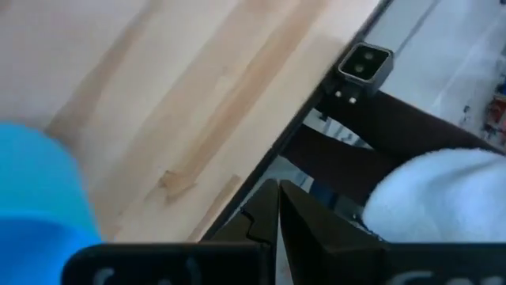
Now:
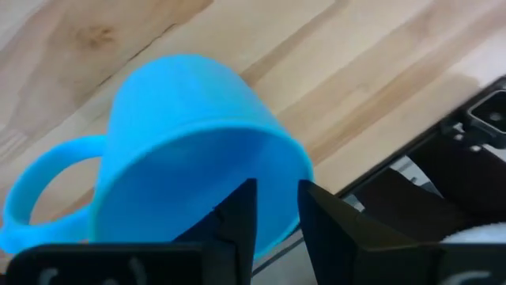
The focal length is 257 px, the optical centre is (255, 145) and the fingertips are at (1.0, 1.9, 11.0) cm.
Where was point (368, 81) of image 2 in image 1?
[231, 63]
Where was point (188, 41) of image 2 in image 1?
out of view
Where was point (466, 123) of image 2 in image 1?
[340, 80]
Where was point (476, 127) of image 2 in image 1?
[348, 81]
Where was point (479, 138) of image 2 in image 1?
[353, 91]
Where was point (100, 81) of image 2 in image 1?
out of view
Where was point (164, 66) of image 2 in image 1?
out of view
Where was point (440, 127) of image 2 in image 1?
[323, 87]
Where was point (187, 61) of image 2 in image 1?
out of view
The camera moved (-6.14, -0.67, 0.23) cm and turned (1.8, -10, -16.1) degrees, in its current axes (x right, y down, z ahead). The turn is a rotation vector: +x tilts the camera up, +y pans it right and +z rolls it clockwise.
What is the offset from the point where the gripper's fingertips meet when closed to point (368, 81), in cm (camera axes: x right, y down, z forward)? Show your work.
In image 1: (231, 63)
Lens distortion: small
Without the rotation = (231, 63) rotated by (-1.8, 10, 16.1) degrees = (298, 74)
Disparity in x = 298 - 368 = -70 px
Pixels from centre = 298 - 255 = 43 px
Depth = (focal length * move right - pixels from centre * move ahead) / disparity = (257 * (-6.14) - 43 * 0.23) / (-70) = (-1577.98 - 9.89) / (-70) = -1587.87 / (-70) = 22.7 cm
Right of the camera = (x - centre x) * depth / focal length = (368 - 255) * 22.7 / 257 = 10.0 cm
Down from the camera = (y - centre y) * depth / focal length = (81 - 145) * 22.7 / 257 = -5.7 cm
Offset = (right, down, depth) - fingertips = (10.0, -5.7, 22.7) - (1.0, 1.9, 11.0) = (9.0, -7.6, 11.7) cm
Would the fingertips close on that exact spot? no
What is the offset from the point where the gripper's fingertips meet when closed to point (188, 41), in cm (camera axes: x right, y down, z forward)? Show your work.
In image 1: out of view, so can't triangulate
Depth by eye ~ 15.3 cm
Right of the camera = (x - centre x) * depth / focal length = (188 - 255) * 15.3 / 257 = -4.0 cm
Down from the camera = (y - centre y) * depth / focal length = (41 - 145) * 15.3 / 257 = -6.2 cm
Offset = (right, down, depth) - fingertips = (-4.0, -6.2, 15.3) - (1.0, 1.9, 11.0) = (-5.0, -8.1, 4.3) cm
Would the fingertips close on that exact spot? no
